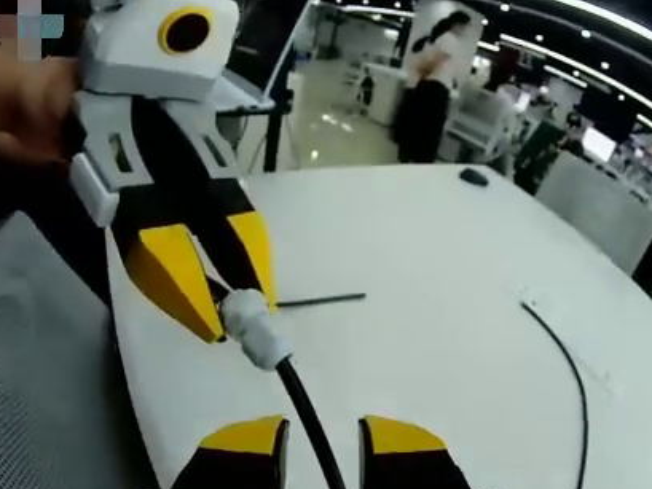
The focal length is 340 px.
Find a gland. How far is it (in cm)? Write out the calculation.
Position in the image: (251, 325)
Edge pixels: (233, 290), (273, 369)
Apparent span = sqrt((273 - 233)^2 + (369 - 290)^2) = 89 px
Actual span: about 3.2 cm
Distance from the camera = focal length * actual span / apparent span = 340 * 3.2 / 89 = 12.2 cm
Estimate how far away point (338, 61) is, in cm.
507.5
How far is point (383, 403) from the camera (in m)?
0.317
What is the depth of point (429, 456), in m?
0.073
